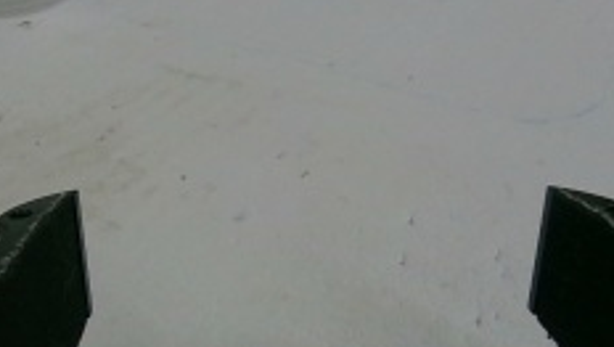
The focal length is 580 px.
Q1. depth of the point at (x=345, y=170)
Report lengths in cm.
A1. 21.4 centimetres.

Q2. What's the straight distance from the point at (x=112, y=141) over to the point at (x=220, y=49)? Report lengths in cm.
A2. 9.3 centimetres.

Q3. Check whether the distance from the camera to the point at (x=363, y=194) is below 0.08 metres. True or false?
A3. False.

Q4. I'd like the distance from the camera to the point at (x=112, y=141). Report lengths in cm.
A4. 22.8 centimetres.

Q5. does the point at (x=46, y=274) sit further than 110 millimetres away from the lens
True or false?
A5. False.

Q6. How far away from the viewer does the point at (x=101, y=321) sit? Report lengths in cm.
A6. 15.5 centimetres.

